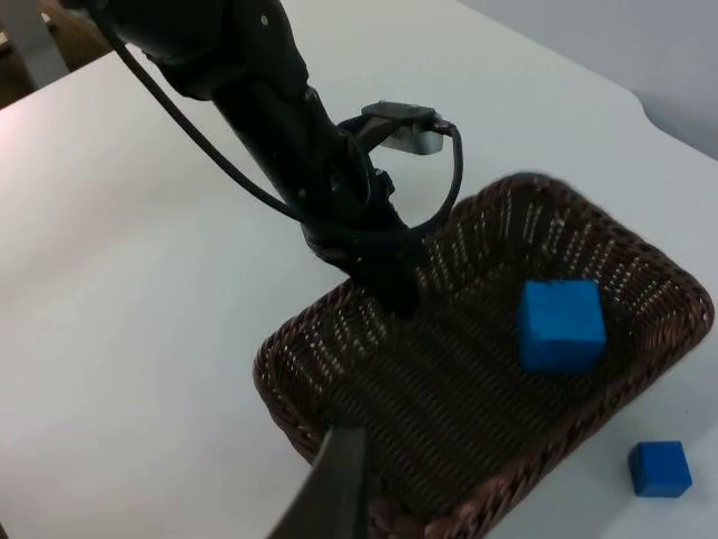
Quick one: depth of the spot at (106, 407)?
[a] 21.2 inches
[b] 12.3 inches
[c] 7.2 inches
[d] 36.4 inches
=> [a]
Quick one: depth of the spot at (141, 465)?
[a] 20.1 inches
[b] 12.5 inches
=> [a]
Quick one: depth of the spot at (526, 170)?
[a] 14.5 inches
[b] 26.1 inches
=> [b]
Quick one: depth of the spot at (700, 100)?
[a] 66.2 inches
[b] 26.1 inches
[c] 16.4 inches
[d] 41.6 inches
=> [b]
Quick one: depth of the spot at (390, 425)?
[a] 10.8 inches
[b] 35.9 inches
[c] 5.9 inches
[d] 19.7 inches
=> [d]
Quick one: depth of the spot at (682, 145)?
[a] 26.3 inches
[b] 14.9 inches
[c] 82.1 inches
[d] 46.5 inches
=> [a]
